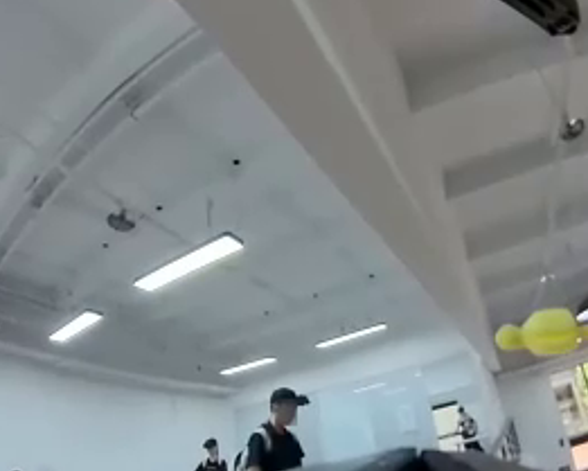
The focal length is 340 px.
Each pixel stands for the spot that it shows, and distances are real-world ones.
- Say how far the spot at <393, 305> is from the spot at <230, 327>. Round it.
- 10 ft
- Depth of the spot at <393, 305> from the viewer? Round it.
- 19 ft
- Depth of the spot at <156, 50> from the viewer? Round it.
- 7 ft
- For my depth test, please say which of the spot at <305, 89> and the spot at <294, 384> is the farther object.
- the spot at <294, 384>
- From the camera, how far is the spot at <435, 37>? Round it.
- 7 ft
